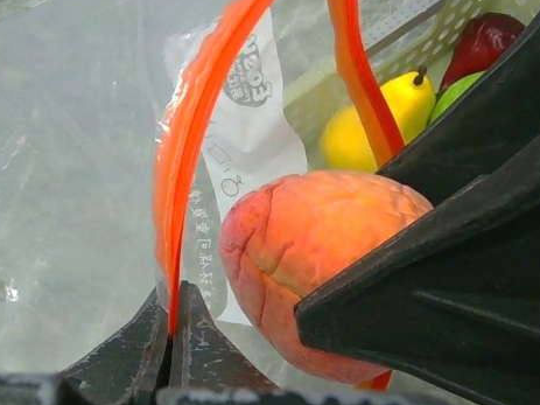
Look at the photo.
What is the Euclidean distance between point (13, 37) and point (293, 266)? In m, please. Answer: 0.409m.
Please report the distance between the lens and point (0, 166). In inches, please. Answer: 15.2in.
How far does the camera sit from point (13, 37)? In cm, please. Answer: 42.9cm.
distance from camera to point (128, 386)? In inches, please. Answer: 2.8in.
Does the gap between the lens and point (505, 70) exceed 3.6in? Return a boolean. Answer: True
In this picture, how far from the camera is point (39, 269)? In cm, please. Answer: 35.8cm.
